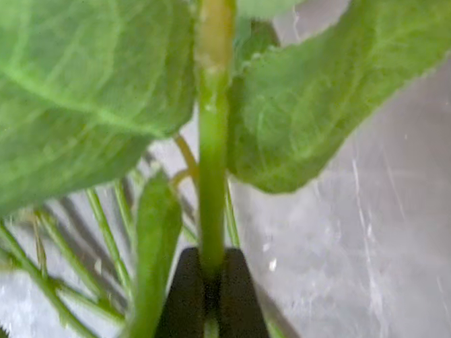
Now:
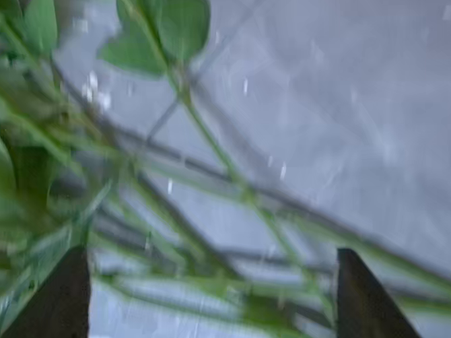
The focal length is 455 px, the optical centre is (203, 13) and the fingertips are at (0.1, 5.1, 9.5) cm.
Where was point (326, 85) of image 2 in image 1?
[350, 205]
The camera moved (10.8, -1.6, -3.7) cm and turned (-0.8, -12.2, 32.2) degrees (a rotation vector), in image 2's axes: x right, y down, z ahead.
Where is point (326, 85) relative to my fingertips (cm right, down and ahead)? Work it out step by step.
In image 1: (350, 205)
Lens distortion: small
Corrected for the turn = (350, 205) rotated by (0.8, 12.2, -32.2) degrees = (553, 72)
Shift in x = 553 - 326 = 227 px
Pixels from centre = 553 - 203 = 350 px
Depth = (focal length * move right - pixels from centre * move ahead) / shift = (455 * 10.8 - 350 * (-3.7)) / 227 = (4914 - (-1295)) / 227 = 6209 / 227 = 27.4 cm
Right of the camera: about 7.4 cm
Down from the camera: about 4.1 cm
Offset = (right, down, depth) - fingertips = (7.4, 4.1, 27.4) - (0.1, 5.1, 9.5) = (7.3, -1.0, 17.9) cm
Between the fingers? no
